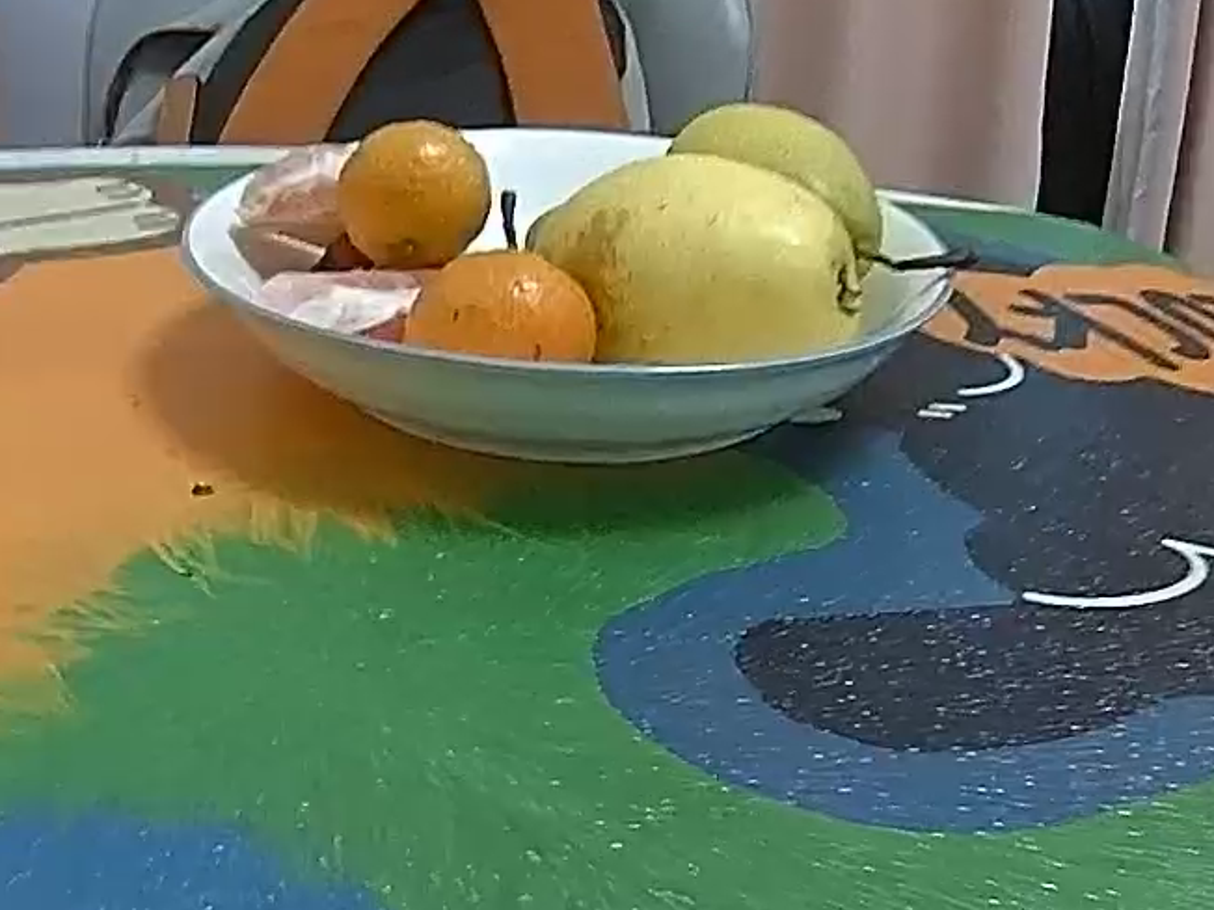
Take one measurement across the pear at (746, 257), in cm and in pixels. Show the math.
Physical size ≈ 7.4 cm
Opposite edges: (542, 257), (857, 257)
Size in the image = 857 - 542 = 315 px
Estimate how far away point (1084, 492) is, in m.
0.316
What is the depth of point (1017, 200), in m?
1.492
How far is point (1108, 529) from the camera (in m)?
0.300
